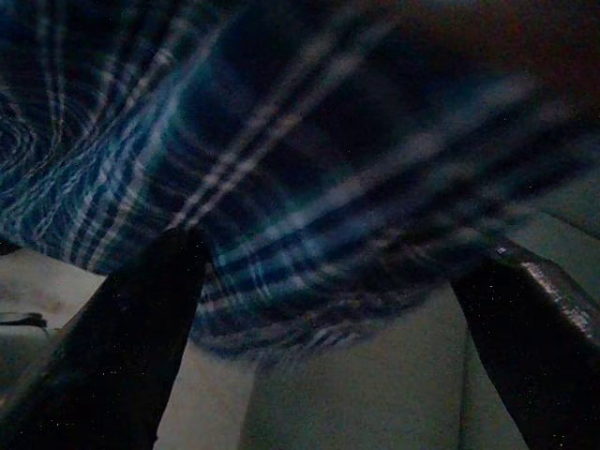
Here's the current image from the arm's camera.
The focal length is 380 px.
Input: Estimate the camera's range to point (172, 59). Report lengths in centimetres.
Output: approx. 7.6 centimetres
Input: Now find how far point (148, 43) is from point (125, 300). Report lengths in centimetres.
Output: approx. 5.2 centimetres
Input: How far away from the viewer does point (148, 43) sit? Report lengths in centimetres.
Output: approx. 7.8 centimetres
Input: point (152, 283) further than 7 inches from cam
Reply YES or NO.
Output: NO
